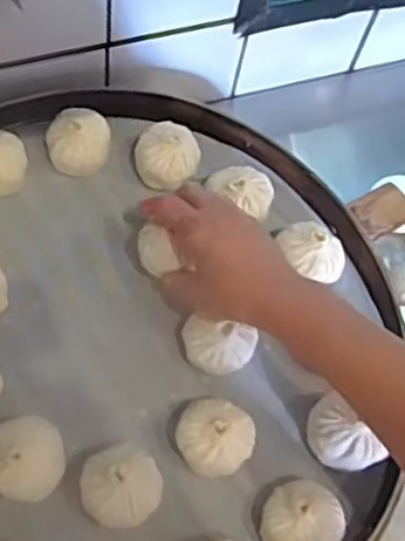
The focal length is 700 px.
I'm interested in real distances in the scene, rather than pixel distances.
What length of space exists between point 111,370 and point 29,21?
338 mm

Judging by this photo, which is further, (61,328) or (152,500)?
(61,328)

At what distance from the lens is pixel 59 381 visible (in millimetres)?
588

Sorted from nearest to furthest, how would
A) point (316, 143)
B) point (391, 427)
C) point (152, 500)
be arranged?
1. point (391, 427)
2. point (152, 500)
3. point (316, 143)

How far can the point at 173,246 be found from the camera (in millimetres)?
565

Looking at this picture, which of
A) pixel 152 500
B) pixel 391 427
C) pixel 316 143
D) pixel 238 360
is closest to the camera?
pixel 391 427

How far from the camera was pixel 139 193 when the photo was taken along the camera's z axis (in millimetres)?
669

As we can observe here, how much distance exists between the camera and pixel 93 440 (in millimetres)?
567

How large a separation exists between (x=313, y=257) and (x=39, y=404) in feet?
0.857

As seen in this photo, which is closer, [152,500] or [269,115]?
[152,500]

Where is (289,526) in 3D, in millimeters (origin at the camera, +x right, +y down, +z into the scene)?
(62, 184, 506)

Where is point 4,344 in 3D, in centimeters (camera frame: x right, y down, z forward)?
(-17.2, 6.4, 59.5)

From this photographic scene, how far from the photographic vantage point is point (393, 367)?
1.442ft

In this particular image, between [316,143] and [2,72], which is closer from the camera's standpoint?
[2,72]

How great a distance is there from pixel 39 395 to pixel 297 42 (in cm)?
51.1

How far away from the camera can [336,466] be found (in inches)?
21.78

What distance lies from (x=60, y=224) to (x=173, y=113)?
0.153 m

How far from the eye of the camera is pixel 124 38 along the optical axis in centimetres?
69.6

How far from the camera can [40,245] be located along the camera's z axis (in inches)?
25.11

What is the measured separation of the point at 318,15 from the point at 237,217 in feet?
1.034

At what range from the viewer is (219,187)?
0.630 meters

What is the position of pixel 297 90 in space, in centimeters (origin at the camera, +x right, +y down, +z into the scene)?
(11.1, -21.1, 84.9)

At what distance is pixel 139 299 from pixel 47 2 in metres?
0.293
